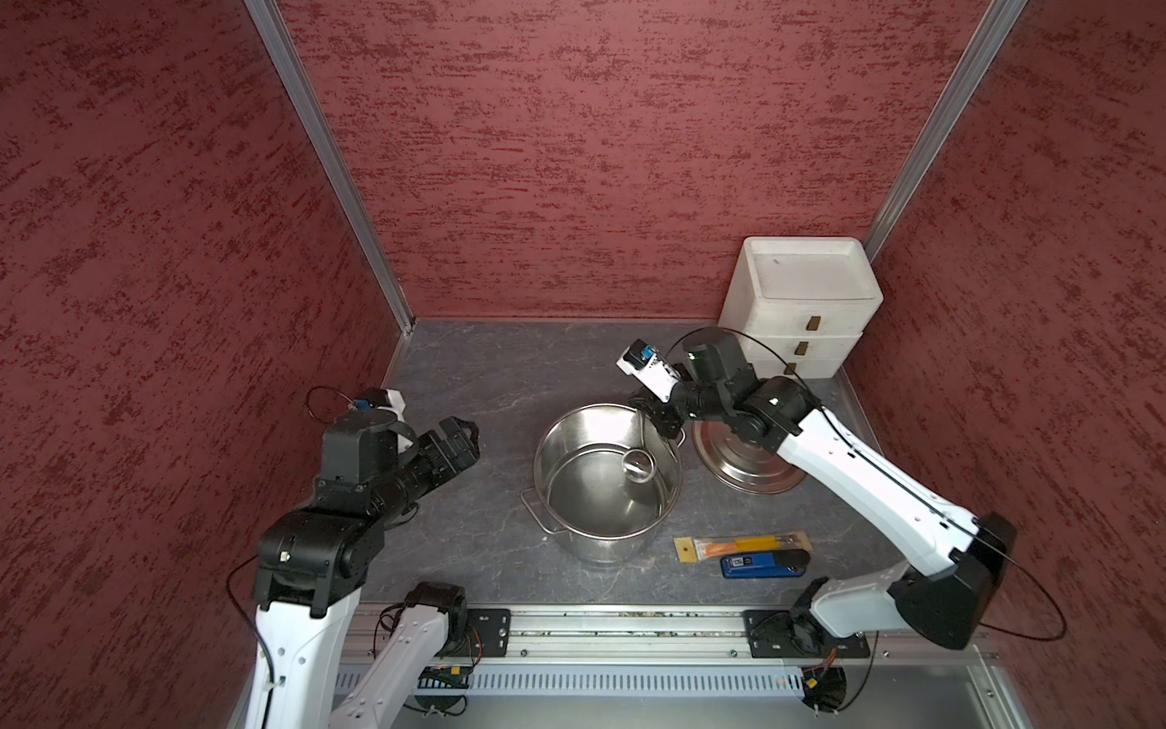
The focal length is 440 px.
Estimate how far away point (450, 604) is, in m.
0.65
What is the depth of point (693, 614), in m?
0.79
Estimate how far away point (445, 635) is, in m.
0.64
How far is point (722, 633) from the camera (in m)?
0.77
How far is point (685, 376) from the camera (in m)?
0.67
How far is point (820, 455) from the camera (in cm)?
47.2
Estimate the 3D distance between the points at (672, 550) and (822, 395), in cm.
55.3
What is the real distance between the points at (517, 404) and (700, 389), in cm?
56.3
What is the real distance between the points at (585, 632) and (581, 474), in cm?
28.5
